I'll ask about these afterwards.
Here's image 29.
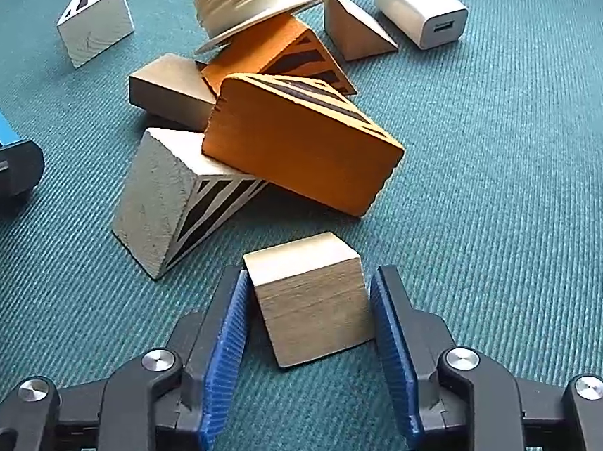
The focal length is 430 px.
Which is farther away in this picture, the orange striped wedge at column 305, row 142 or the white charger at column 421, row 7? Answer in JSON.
{"estimate": "white charger"}
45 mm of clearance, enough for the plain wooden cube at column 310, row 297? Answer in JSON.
{"estimate": true}
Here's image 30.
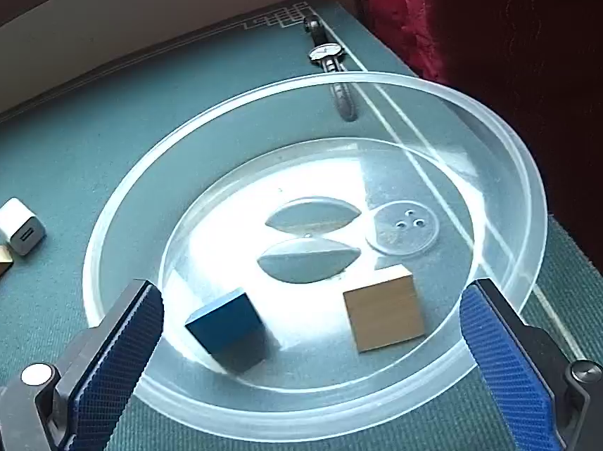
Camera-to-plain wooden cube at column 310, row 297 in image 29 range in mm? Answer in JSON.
{"estimate_mm": 112}
